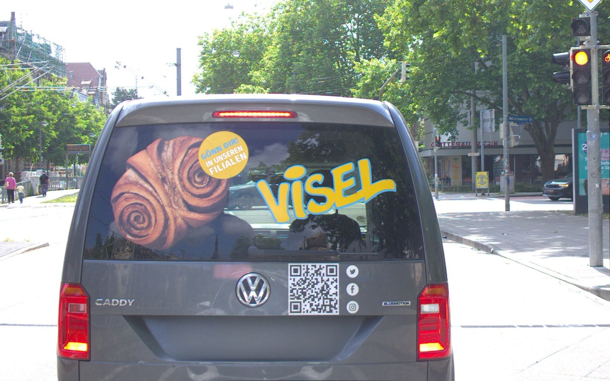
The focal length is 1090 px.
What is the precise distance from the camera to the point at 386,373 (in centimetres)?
422

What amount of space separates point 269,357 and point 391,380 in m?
0.48

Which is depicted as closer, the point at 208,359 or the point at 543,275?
the point at 208,359

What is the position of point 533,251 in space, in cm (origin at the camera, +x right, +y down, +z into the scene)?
(407, 114, 1926)

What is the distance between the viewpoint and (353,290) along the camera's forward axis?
421 centimetres

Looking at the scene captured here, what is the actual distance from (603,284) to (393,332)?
33.8 feet

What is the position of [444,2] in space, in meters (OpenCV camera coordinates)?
(4.56, -5.92, 35.17)

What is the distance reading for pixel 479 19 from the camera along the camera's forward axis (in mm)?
38469

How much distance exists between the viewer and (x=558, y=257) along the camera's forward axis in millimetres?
17861

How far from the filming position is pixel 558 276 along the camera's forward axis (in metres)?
15.3

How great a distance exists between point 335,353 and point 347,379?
0.38 ft

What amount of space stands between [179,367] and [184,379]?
0.23ft

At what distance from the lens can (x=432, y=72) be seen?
71027 mm

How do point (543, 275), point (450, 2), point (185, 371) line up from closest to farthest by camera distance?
point (185, 371), point (543, 275), point (450, 2)

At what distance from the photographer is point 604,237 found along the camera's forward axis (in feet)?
68.8

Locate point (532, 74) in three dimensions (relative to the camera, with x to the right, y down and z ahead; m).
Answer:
(13.54, -6.59, 64.30)

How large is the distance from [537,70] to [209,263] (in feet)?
202

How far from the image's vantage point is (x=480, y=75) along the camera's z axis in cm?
7343

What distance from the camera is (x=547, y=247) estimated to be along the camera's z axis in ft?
64.3

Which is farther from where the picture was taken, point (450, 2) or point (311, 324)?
point (450, 2)

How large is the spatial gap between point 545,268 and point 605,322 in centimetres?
536

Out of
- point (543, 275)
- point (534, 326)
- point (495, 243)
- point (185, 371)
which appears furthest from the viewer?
point (495, 243)

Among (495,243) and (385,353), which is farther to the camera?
(495,243)
